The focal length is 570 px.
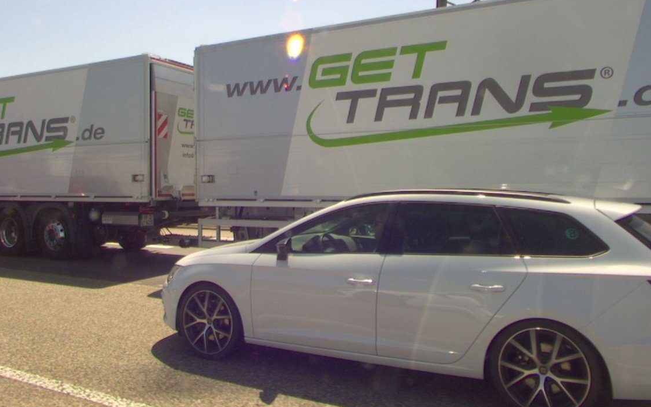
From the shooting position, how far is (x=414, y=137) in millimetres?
7627

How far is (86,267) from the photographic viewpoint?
998 centimetres

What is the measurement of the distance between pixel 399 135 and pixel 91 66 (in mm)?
6092

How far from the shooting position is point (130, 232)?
11427mm

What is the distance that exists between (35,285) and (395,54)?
239 inches

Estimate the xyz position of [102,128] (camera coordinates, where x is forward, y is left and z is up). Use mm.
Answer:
(10129, 4113, 1326)

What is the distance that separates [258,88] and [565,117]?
4182 millimetres

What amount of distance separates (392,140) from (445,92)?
89 centimetres

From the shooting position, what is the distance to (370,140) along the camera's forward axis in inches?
309

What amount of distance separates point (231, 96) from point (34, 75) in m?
4.88

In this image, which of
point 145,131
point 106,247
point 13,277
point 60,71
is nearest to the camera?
point 13,277

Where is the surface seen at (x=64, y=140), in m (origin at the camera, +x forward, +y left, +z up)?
(10.59, 5.05, 1.18)

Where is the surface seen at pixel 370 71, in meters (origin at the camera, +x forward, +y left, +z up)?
(7.89, -0.61, 1.74)

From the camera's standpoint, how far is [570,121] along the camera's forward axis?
272 inches

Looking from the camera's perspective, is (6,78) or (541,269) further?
(6,78)

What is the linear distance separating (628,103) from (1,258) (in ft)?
36.2

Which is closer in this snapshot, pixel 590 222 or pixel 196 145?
pixel 590 222

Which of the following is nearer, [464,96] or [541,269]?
[541,269]

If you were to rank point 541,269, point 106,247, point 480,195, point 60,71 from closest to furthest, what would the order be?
point 541,269, point 480,195, point 60,71, point 106,247

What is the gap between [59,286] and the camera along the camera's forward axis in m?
8.14

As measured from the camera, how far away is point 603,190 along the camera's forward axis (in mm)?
6879

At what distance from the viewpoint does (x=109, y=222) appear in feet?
34.3

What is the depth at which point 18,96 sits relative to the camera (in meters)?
11.1
